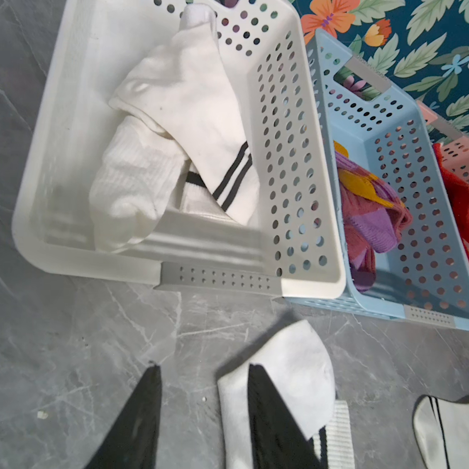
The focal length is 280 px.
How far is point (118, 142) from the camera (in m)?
0.207
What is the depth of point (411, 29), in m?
0.394
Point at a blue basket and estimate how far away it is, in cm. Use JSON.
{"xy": [423, 289], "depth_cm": 33.8}
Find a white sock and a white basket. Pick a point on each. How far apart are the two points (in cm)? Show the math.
White sock: at (144, 158), depth ≈ 21.4 cm
White basket: at (124, 8), depth ≈ 28.6 cm
Gap in the image plane ≈ 16.4 cm
Depth gap = 28.6 − 21.4 = 7.2 cm
Distance = √(gap in the image plane² + depth gap²) = √(16.4² + 7.2²) = 17.9 cm
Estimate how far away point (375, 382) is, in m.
0.305
